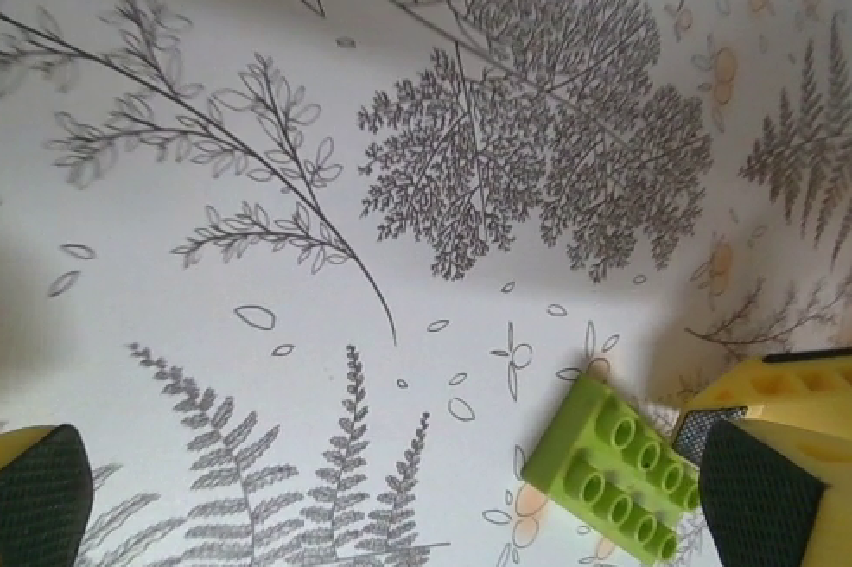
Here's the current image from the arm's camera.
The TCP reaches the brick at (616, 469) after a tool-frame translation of 61 millimetres to the right, 69 millimetres down and 62 millimetres forward.
